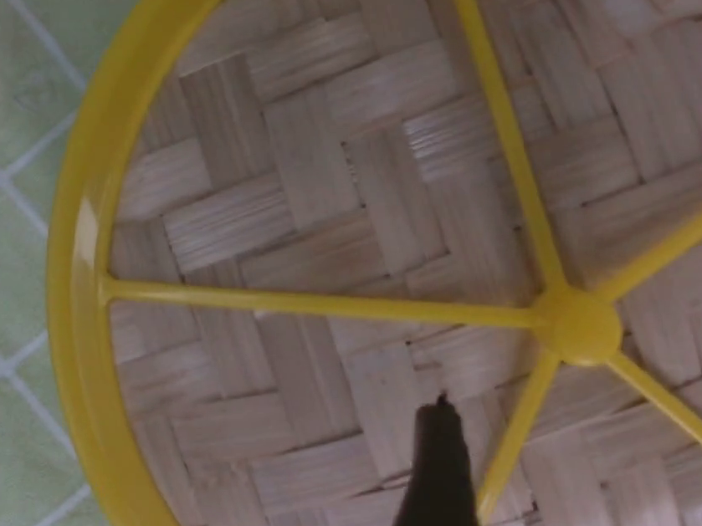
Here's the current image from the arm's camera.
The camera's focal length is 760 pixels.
How far away from the viewer does the spot at (17,76) sit (cm)? A rough figure will do. Format: JSON
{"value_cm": 22}
From the camera, how far is the spot at (372,113) (cm)? A rough figure will do. Format: JSON
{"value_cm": 19}
Distance of the spot at (8,314) from the lens (cm)? A rough figure will do. Format: JSON
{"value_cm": 22}
